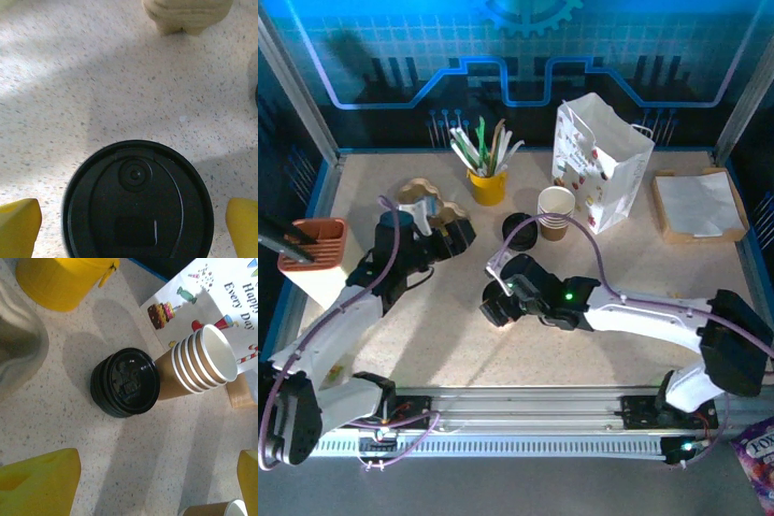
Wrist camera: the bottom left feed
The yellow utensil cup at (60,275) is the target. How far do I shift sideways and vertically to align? 0.118 m left, 0.068 m up
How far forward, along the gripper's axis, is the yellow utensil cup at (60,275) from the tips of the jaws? about 0.217 m
